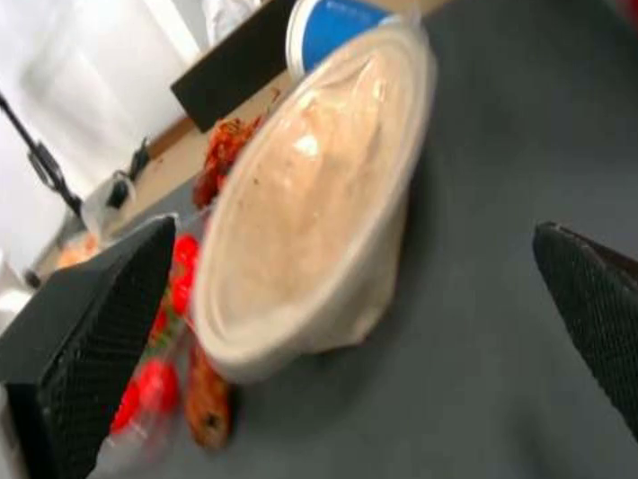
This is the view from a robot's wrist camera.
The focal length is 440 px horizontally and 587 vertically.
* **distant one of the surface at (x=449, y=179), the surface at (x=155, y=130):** the surface at (x=155, y=130)
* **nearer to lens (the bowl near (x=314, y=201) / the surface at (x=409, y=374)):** the surface at (x=409, y=374)
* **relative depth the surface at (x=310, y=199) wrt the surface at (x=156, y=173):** -0.43 metres
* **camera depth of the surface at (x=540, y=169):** 0.25 metres
